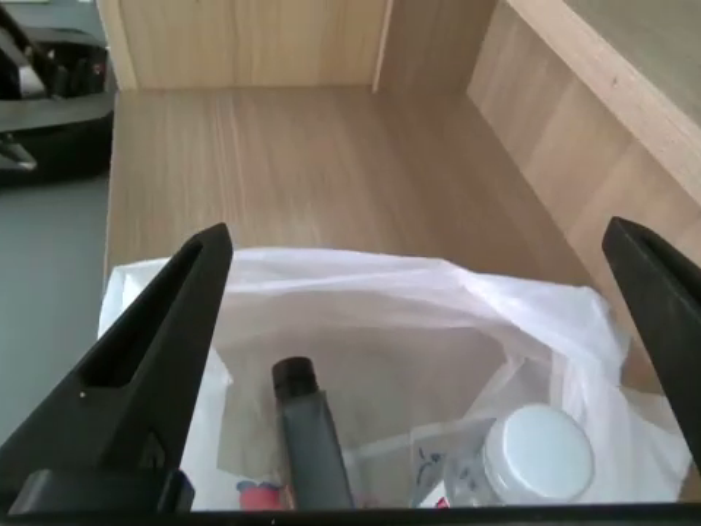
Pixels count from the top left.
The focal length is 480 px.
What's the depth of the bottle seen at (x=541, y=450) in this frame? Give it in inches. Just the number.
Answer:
7.3
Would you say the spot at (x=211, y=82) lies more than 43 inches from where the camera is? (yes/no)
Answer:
No.
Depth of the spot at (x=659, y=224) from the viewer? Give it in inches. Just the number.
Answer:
16.3
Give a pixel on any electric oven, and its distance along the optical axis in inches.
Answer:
Not found.
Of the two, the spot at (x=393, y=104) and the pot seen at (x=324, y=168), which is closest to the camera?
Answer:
Pot not visible.
